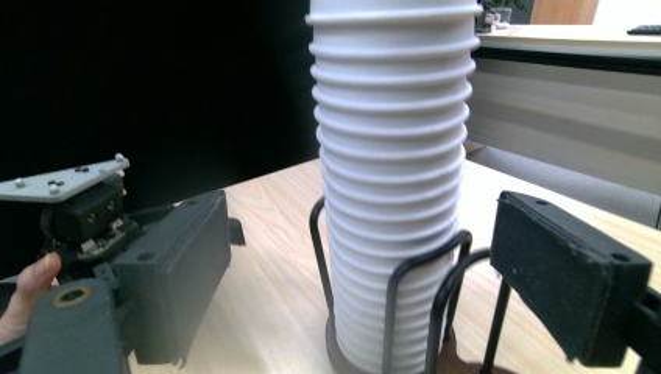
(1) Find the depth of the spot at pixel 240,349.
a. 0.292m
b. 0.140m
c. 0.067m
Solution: a
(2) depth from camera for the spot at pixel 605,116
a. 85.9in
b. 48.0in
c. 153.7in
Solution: b
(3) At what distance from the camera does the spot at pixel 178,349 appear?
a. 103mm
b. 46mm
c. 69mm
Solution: c
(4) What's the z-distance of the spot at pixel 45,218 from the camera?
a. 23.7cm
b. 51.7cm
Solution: a
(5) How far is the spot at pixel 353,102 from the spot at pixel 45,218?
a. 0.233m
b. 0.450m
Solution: a
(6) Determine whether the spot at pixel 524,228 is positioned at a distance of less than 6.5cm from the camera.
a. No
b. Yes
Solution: a
